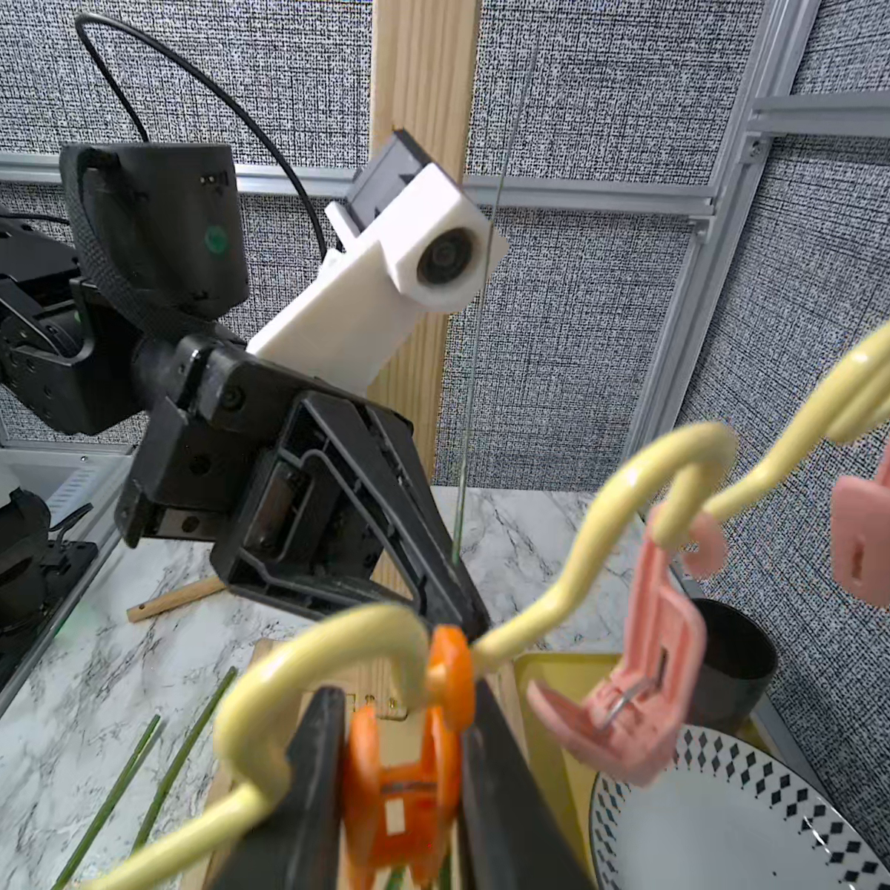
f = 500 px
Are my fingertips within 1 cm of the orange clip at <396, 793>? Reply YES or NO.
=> NO
